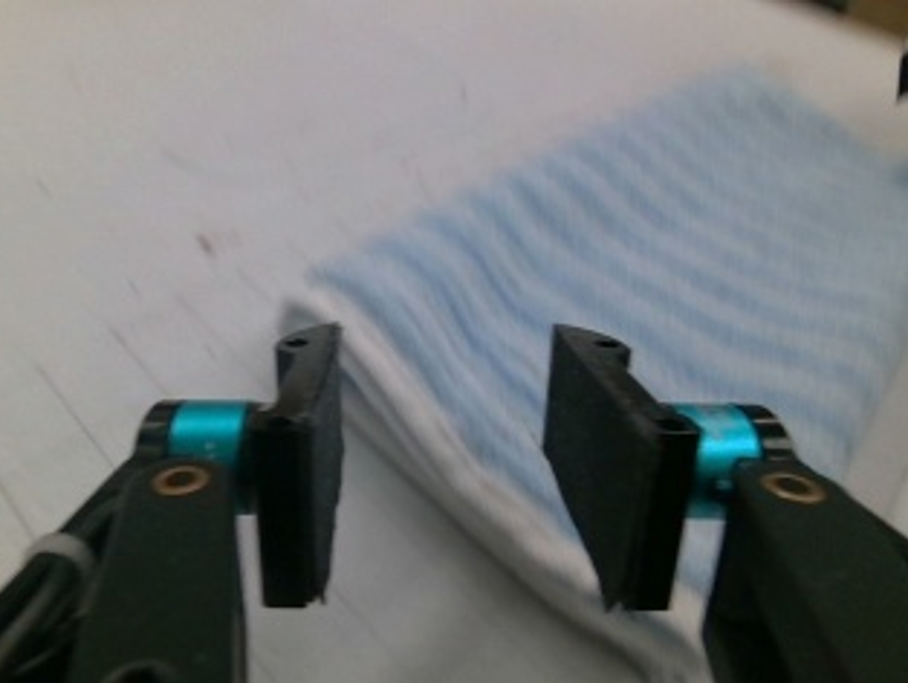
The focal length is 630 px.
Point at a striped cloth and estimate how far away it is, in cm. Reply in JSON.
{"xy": [715, 235], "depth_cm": 23.5}
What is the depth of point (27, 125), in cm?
22.0
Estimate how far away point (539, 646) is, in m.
0.127
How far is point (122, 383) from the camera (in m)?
0.154
